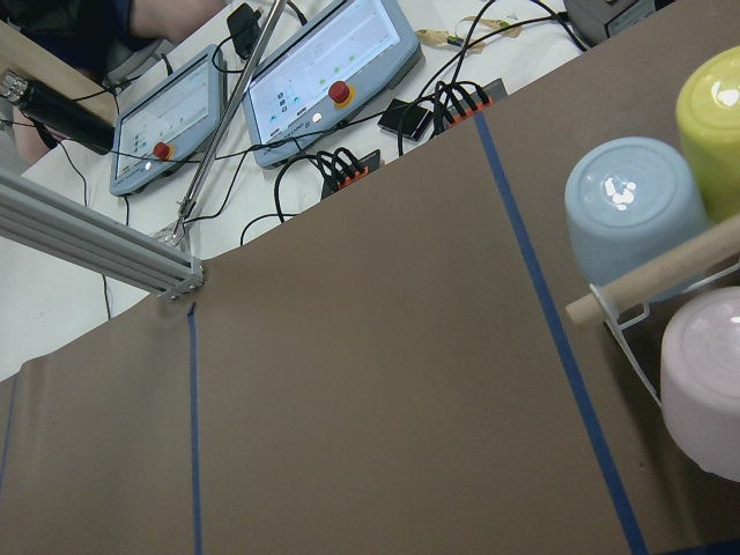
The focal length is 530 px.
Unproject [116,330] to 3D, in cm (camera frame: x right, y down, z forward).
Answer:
(-34.9, 7.4, 73.0)

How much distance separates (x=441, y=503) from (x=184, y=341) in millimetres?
375

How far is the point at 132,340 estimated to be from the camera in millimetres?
701

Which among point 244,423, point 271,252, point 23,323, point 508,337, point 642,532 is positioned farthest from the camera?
point 23,323

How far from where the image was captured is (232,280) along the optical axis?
0.635 m

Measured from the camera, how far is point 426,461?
1.418 ft

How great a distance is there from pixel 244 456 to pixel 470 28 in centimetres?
59.1

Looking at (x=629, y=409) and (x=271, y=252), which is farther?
(x=271, y=252)

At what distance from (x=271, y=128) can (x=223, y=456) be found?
0.496 m

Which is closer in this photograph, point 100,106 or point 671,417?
point 671,417

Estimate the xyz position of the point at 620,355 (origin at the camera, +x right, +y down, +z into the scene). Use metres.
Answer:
(0.178, 0.057, 0.382)

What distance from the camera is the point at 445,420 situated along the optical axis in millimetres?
436

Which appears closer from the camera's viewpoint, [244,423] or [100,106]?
[244,423]

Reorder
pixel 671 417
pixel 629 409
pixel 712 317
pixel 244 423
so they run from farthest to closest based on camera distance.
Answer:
pixel 244 423, pixel 629 409, pixel 671 417, pixel 712 317

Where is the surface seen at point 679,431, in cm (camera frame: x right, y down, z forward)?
(14.8, 7.5, 25.6)

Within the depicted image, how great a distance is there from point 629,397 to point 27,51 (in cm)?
123.9

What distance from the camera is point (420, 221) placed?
1.699ft

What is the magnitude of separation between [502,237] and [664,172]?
8.47 inches

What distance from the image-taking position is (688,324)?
0.224 m

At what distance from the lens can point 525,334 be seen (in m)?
0.425

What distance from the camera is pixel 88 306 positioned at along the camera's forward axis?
99.2 centimetres

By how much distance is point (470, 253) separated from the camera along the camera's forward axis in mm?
476

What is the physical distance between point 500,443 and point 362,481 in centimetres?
12.7
